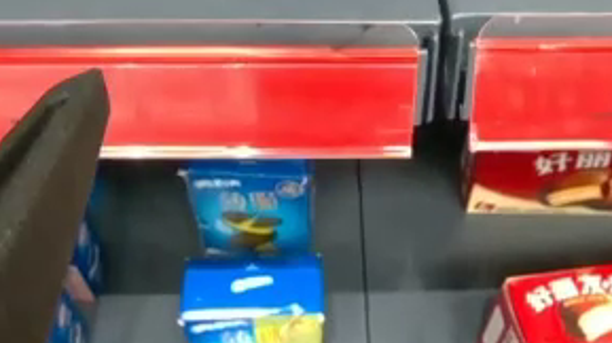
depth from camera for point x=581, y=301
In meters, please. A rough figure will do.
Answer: approx. 0.51 m
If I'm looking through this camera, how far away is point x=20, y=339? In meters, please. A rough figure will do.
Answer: approx. 0.09 m
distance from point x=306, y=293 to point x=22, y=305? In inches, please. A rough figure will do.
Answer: approx. 16 in
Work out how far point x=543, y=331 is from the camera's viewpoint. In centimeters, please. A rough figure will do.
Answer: approx. 50 cm
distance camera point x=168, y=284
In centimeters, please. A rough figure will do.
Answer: approx. 64 cm
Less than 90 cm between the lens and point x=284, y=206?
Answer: yes
